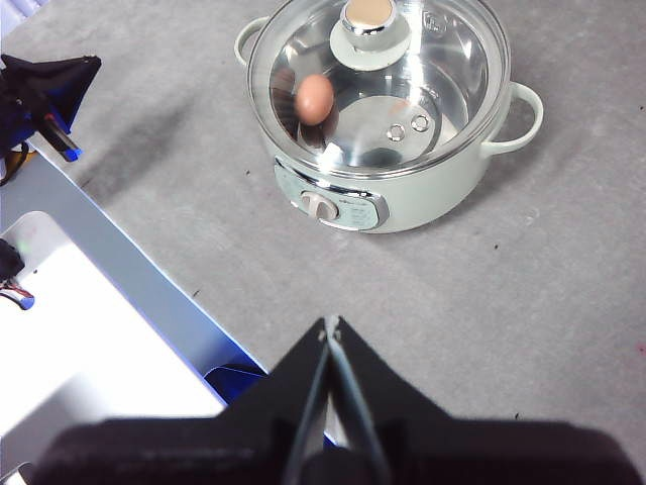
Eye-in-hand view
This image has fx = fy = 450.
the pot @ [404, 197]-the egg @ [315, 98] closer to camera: pot
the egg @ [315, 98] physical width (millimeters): 41
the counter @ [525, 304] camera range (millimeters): 453
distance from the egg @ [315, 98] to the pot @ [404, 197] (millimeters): 151
